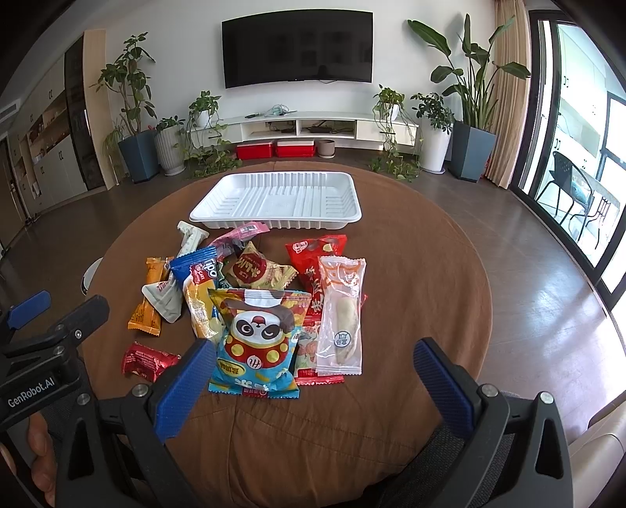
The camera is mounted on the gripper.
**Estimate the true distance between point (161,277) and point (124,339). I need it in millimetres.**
93

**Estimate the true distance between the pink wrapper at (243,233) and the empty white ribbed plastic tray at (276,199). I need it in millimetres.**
154

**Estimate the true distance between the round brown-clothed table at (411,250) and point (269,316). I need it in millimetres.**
243

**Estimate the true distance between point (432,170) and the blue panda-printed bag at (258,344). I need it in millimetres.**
2120

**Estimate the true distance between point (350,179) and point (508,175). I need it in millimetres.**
2287

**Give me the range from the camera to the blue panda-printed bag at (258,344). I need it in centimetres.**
16.0

